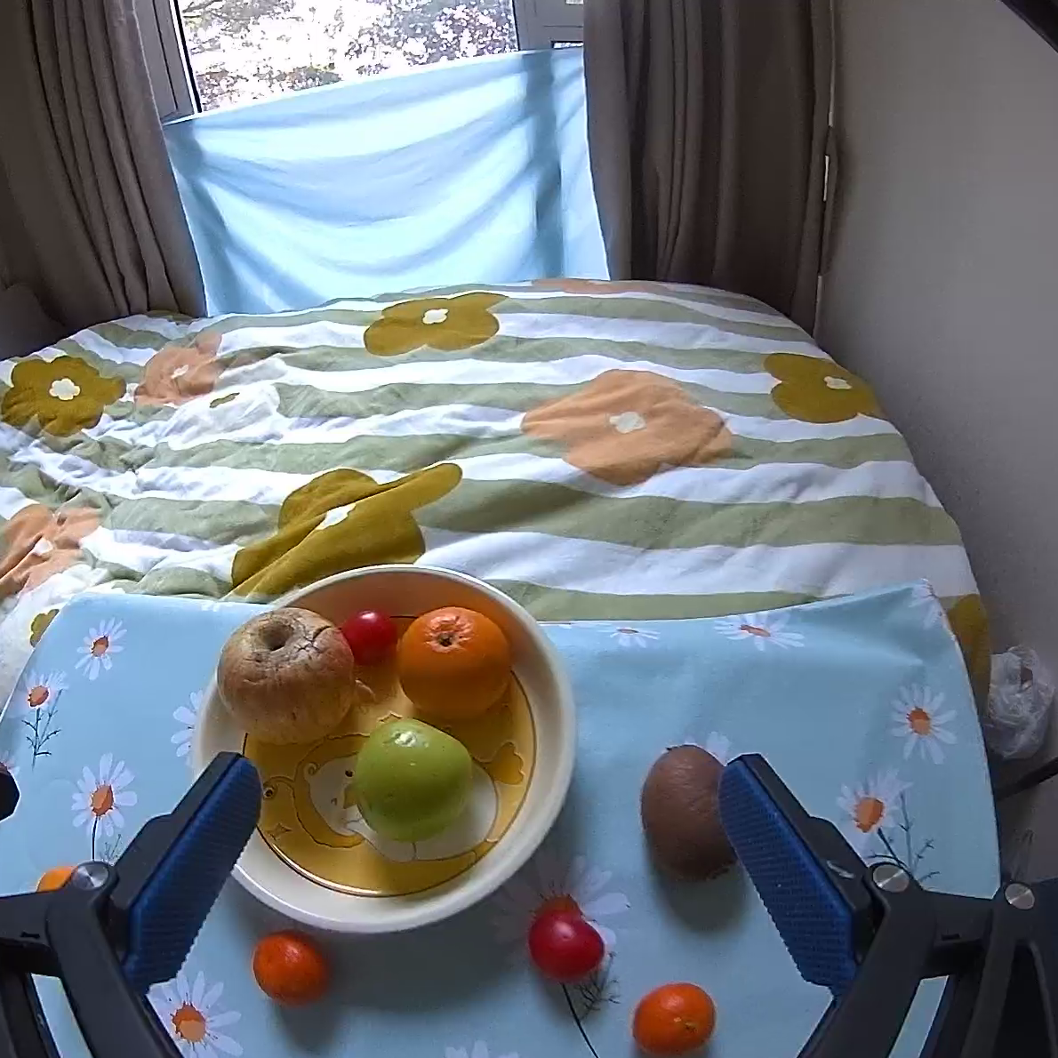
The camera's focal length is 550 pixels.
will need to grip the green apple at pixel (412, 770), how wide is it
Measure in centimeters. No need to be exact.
around 5 cm
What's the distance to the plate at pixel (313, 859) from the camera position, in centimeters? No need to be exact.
around 24 cm
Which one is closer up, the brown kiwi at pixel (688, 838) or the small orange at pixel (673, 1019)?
the small orange
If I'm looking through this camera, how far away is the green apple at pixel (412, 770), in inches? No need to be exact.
around 9 in
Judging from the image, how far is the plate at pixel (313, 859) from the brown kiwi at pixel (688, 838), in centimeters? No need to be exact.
around 18 cm
